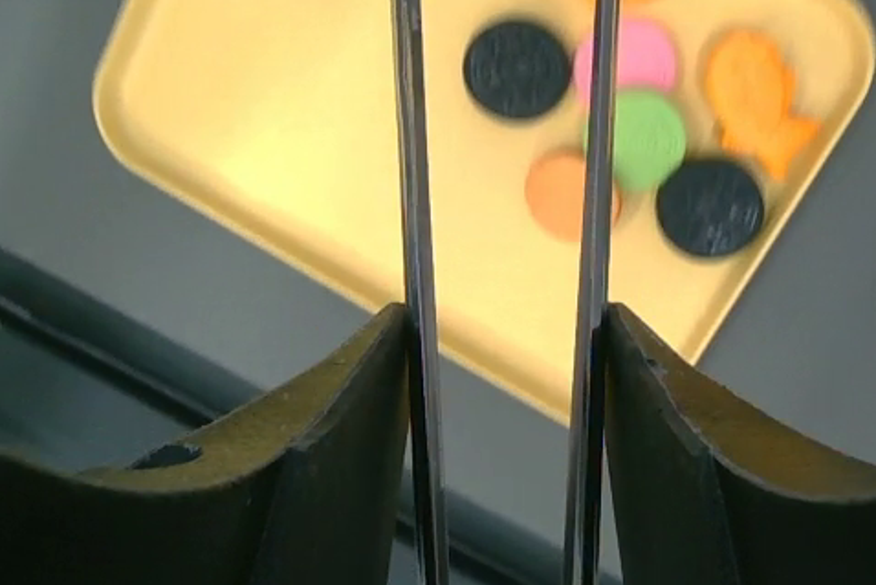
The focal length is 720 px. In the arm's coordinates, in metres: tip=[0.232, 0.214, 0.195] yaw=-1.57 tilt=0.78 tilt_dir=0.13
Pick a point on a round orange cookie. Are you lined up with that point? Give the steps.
Round orange cookie: at (554, 186)
Spot straight below the gripper: (560, 223)
Error right in the image: about -0.003 m
Error up in the image: about 0.017 m
Image right, in the arm's axes = (cos(yaw), sin(yaw)) = (cos(-1.57), sin(-1.57)) = (0.001, -1.000)
Image up, in the arm's axes = (-sin(yaw), cos(yaw)) = (1.000, 0.001)
Move = error right * image right + error up * image up = -0.003 * (0.001, -1.000) + 0.017 * (1.000, 0.001) = (0.017, 0.003) m
New position = tip + move = (0.232, 0.214) + (0.017, 0.003) = (0.249, 0.217) m
Length of the move = sqrt(0.017^2 + 0.003^2) = 0.017 m
Lined up (within 0.02 m)? 0.017 < 0.02, so yes
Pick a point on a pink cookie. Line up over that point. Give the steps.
Pink cookie: at (647, 61)
Spot straight below the gripper: (560, 223)
Error right in the image: about 0.036 m
Error up in the image: about 0.071 m
Image right, in the arm's axes = (cos(yaw), sin(yaw)) = (cos(-1.57), sin(-1.57)) = (0.001, -1.000)
Image up, in the arm's axes = (-sin(yaw), cos(yaw)) = (1.000, 0.001)
Move = error right * image right + error up * image up = 0.036 * (0.001, -1.000) + 0.071 * (1.000, 0.001) = (0.071, -0.036) m
New position = tip + move = (0.232, 0.214) + (0.071, -0.036) = (0.303, 0.178) m
Length of the move = sqrt(0.071^2 + (-0.036)^2) = 0.080 m
Lined up before the move (within 0.02 m)? 0.080 >= 0.02, so no
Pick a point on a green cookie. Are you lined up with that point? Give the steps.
Green cookie: at (647, 121)
Spot straight below the gripper: (560, 223)
Error right in the image: about 0.037 m
Error up in the image: about 0.045 m
Image right, in the arm's axes = (cos(yaw), sin(yaw)) = (cos(-1.57), sin(-1.57)) = (0.001, -1.000)
Image up, in the arm's axes = (-sin(yaw), cos(yaw)) = (1.000, 0.001)
Move = error right * image right + error up * image up = 0.037 * (0.001, -1.000) + 0.045 * (1.000, 0.001) = (0.045, -0.037) m
New position = tip + move = (0.232, 0.214) + (0.045, -0.037) = (0.277, 0.177) m
Length of the move = sqrt(0.045^2 + (-0.037)^2) = 0.058 m
Lined up (within 0.02 m)? 0.058 >= 0.02, so no
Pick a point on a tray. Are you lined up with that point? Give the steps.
Tray: at (244, 88)
Spot straight below the gripper: (560, 223)
Error right in the image: about -0.151 m
Error up in the image: about 0.059 m
Image right, in the arm's axes = (cos(yaw), sin(yaw)) = (cos(-1.57), sin(-1.57)) = (0.001, -1.000)
Image up, in the arm's axes = (-sin(yaw), cos(yaw)) = (1.000, 0.001)
Move = error right * image right + error up * image up = -0.151 * (0.001, -1.000) + 0.059 * (1.000, 0.001) = (0.059, 0.151) m
New position = tip + move = (0.232, 0.214) + (0.059, 0.151) = (0.291, 0.365) m
Length of the move = sqrt(0.059^2 + 0.151^2) = 0.162 m
Lined up (within 0.02 m)? 0.162 >= 0.02, so no
